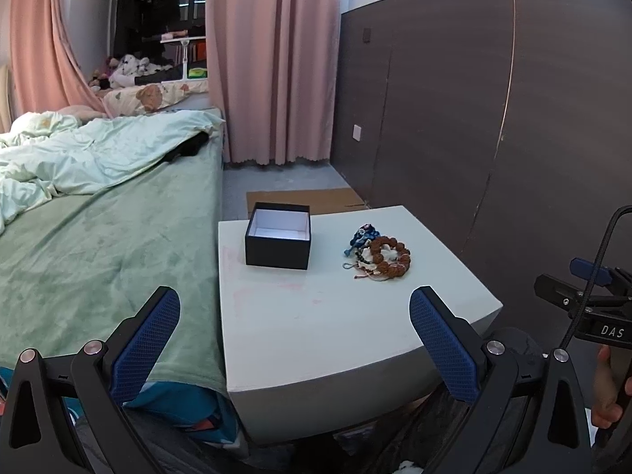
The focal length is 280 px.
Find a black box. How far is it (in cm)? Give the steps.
Position in the image: (279, 228)
Edges: (246, 233), (310, 237)
Apparent size = √((310 - 246)² + (237 - 233)²) = 64 px
Actual size ≈ 10.3 cm
Depth = focal length · actual size / apparent size = 280 · 10.3 / 64 = 45.1 cm
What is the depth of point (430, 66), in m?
0.900
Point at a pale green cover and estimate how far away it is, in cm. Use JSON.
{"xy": [78, 263], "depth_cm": 38.9}
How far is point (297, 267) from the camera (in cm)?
44.5
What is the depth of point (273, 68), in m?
1.639
